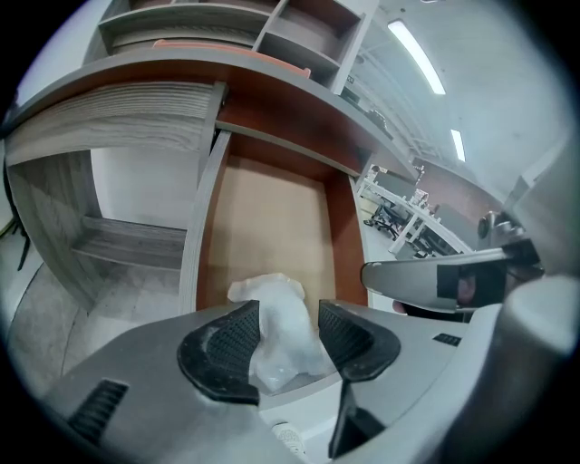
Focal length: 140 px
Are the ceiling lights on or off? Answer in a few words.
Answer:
They are on
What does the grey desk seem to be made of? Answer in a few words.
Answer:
Wood or wood-effect board
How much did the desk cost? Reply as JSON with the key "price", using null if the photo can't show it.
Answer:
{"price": null}
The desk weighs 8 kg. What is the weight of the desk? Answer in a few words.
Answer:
8 kg
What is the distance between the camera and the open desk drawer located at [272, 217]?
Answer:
7.0 inches
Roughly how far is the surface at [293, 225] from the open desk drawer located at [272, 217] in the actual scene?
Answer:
1.2 inches
